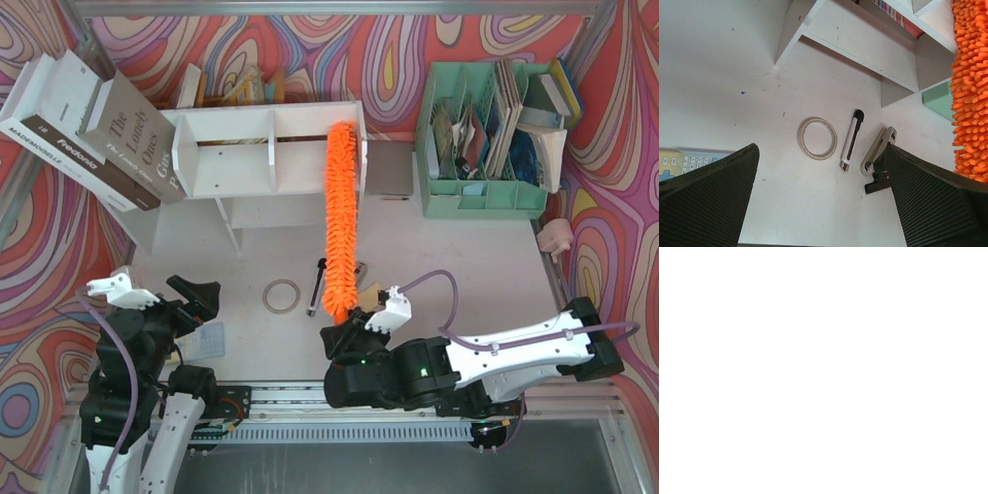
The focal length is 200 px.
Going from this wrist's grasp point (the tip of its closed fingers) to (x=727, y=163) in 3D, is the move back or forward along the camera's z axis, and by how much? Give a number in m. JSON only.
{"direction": "back", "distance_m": 0.045}

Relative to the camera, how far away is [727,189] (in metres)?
0.104

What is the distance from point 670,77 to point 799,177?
0.926 ft

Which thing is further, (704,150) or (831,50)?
(831,50)

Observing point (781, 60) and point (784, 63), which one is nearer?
point (781, 60)

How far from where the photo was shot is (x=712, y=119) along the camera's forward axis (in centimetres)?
34.3

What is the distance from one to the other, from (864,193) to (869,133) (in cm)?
14.9

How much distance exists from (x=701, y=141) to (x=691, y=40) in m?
0.188

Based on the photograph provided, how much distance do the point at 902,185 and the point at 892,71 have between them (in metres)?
0.381

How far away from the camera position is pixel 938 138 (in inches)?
27.34

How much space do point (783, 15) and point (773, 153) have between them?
1.102 ft

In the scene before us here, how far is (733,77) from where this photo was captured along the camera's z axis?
1.254ft

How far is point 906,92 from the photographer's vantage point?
0.515 metres

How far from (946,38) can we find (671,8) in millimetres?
486

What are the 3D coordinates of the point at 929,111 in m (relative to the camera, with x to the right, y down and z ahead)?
(0.376, -0.040, 0.712)

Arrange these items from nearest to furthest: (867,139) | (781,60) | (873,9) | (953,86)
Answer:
(953,86) < (781,60) < (867,139) < (873,9)

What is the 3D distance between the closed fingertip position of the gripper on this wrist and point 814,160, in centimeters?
28.0

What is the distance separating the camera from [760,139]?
376 mm

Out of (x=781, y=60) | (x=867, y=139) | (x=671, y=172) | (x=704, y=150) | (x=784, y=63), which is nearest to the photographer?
(x=671, y=172)

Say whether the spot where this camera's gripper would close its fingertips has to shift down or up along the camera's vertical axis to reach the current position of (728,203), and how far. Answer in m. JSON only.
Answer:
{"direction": "down", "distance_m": 0.024}

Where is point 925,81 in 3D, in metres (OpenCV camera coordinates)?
(0.242, -0.100, 0.476)

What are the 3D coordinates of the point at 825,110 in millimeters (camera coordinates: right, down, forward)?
(4, -31, 474)

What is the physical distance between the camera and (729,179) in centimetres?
10.5

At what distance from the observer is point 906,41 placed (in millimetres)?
511

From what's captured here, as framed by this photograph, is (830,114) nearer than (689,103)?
No

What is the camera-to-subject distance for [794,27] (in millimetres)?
371

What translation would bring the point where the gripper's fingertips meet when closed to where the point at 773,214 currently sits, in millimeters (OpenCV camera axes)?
(-86, 142, 202)
